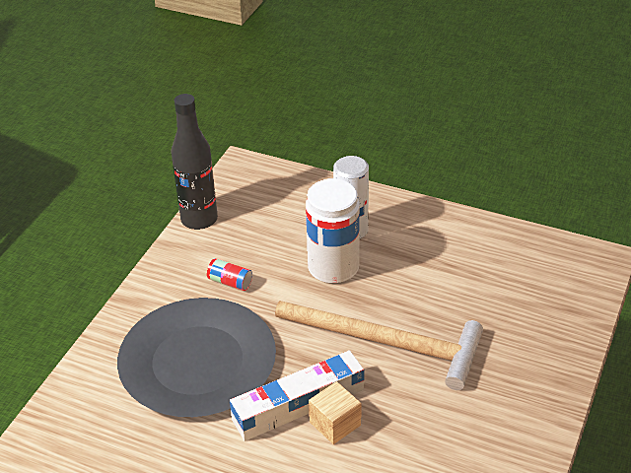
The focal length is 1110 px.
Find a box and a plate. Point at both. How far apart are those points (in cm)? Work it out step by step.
Box: at (293, 394), depth ≈ 145.5 cm
Plate: at (195, 357), depth ≈ 156.0 cm
Gap in the image plane ≈ 14.5 cm
Depth gap = 156.0 - 145.5 = 10.5 cm
Straight-line distance = sqrt(gap in the image plane^2 + depth gap^2) = sqrt(14.5^2 + 10.5^2) = 17.9 cm
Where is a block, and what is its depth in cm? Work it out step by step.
Position in the image: (334, 412)
Edges: (314, 427), (354, 398)
Size in pixels = sqrt((354 - 314)^2 + (427 - 398)^2) = 49 px
Actual size ≈ 6.8 cm
Distance from the camera = focal length * actual size / size in pixels = 1110 * 6.8 / 49 = 154.0 cm
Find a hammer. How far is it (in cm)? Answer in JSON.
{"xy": [395, 338], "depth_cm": 155.4}
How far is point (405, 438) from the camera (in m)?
1.453
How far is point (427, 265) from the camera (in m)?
1.692
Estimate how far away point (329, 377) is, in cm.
147.4
